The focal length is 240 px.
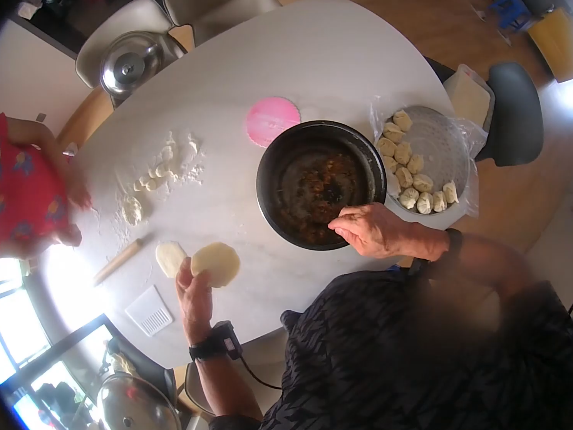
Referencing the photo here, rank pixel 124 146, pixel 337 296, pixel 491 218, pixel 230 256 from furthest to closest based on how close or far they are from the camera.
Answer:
1. pixel 491 218
2. pixel 124 146
3. pixel 230 256
4. pixel 337 296

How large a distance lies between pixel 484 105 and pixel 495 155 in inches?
9.57

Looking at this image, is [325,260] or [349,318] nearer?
[349,318]

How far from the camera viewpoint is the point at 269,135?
0.544 meters

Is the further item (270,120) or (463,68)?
(463,68)

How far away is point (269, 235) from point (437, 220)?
42.3 cm

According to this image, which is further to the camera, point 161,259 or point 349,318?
point 161,259

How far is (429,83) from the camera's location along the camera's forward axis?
50.7 centimetres

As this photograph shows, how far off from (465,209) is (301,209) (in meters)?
0.421

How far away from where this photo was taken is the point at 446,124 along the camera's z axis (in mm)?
503

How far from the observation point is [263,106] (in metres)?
0.540

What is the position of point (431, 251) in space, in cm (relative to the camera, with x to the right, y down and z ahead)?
(21.8, 5.8, 30.9)

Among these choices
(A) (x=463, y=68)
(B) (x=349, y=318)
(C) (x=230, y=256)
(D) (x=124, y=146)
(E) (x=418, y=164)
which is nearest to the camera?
(B) (x=349, y=318)

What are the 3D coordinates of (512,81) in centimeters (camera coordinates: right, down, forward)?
(95.8, -58.4, 53.8)

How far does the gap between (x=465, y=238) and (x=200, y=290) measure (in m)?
0.449

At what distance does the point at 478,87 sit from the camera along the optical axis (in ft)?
2.173

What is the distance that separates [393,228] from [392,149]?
27.6cm

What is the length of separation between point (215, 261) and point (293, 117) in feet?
1.214

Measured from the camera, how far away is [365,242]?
34.4 cm

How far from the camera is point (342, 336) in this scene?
271mm

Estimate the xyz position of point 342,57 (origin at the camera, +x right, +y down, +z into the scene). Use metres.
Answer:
(0.135, -0.415, 0.511)

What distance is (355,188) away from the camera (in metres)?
0.528

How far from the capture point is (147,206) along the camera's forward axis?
574mm
